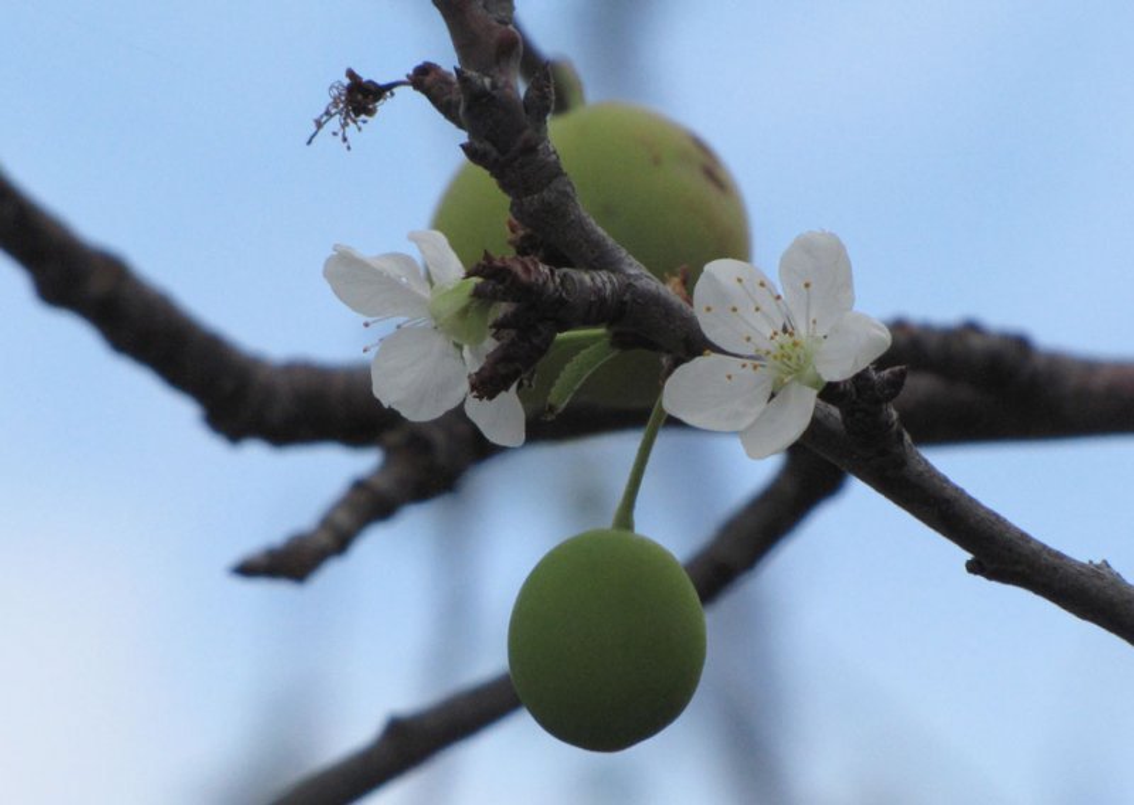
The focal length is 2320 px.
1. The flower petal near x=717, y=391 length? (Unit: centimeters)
1.1 cm
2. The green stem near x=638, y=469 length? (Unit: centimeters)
1.5 cm
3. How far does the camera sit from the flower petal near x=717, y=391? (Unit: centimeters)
23.1 cm
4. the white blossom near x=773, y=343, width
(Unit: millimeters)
22 mm
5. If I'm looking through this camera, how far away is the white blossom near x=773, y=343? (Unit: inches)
9.2 in
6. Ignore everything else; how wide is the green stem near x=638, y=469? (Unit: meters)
0.002 m
